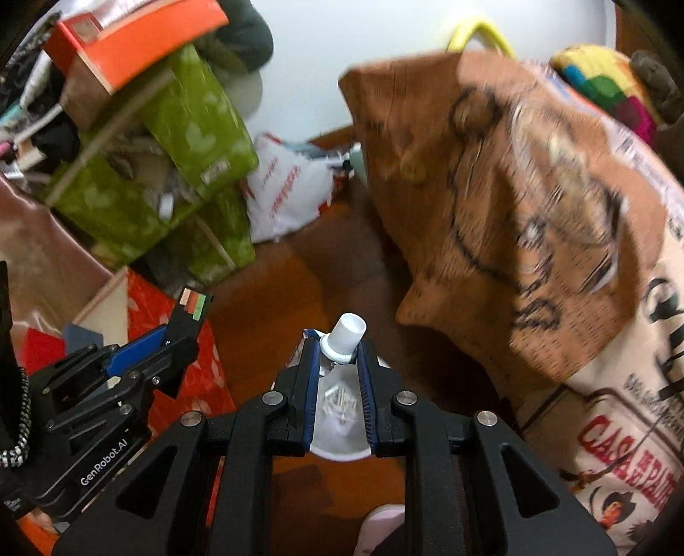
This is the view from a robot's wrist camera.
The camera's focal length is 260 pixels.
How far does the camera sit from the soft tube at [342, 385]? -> 54.3 cm
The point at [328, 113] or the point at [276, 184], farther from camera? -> the point at [328, 113]
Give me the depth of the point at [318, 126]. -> 89.8 cm
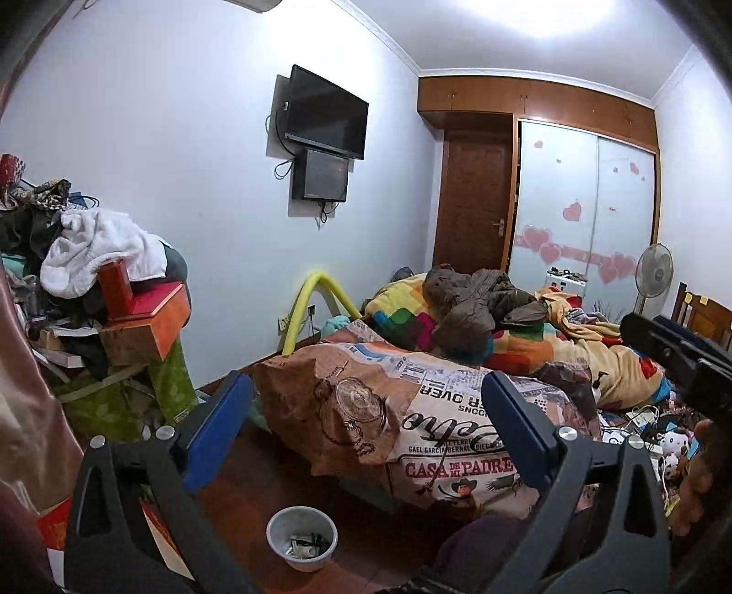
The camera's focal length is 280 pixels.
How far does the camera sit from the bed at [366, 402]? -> 66.3 cm
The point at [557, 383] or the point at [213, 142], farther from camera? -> the point at [213, 142]
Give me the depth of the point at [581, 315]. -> 99.2 cm
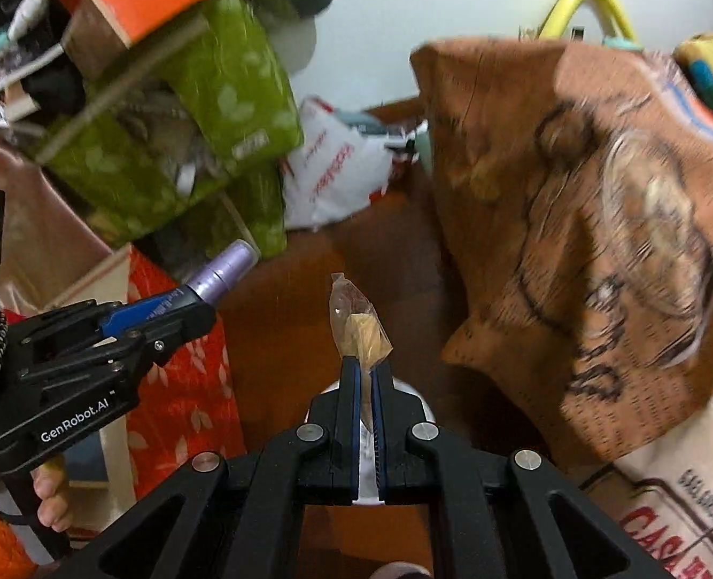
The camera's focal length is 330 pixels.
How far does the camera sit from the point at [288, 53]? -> 72.1 cm
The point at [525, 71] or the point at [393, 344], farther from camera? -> the point at [393, 344]
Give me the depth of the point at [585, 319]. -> 18.4 cm
